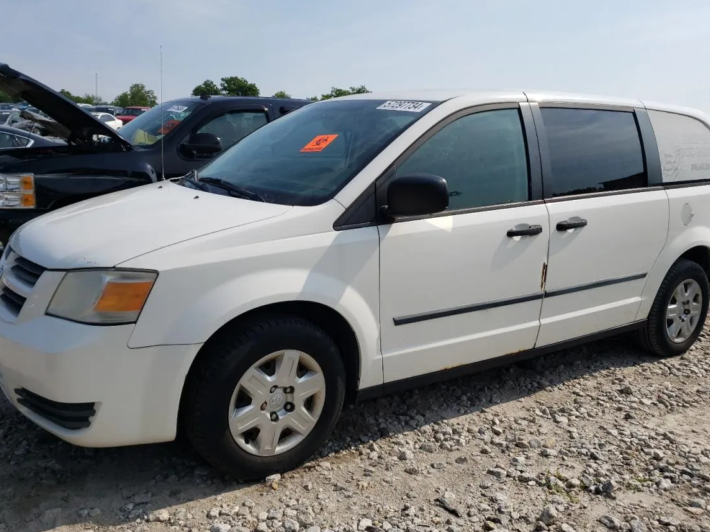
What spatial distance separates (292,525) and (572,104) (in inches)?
113

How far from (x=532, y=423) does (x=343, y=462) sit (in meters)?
1.14

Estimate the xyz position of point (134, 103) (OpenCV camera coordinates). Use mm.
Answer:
(-3783, -2798, 11974)

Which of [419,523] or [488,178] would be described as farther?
[488,178]

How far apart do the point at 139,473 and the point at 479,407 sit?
1883 mm

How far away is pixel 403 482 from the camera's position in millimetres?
3178

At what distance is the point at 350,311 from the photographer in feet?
10.3

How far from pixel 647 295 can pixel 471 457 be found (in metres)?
1.87

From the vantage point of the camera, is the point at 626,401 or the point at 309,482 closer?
the point at 309,482

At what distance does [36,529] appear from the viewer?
9.02ft

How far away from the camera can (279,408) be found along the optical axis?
3.06 m

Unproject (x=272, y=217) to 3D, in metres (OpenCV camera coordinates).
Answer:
(-0.36, -0.21, 3.05)

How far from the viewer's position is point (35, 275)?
2.95 meters

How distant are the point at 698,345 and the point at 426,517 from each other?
3.32m

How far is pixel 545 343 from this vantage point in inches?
158

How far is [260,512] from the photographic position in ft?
9.50

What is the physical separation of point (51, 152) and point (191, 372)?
12.0ft

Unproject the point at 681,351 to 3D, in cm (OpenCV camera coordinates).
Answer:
(232, 60, 494)

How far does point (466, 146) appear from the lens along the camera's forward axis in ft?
11.9

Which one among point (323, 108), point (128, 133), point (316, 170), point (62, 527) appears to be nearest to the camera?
point (62, 527)

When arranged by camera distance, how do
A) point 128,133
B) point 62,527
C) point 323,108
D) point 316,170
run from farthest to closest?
point 128,133 → point 323,108 → point 316,170 → point 62,527

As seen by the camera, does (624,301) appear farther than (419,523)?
Yes

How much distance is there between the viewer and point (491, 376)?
4.46 m
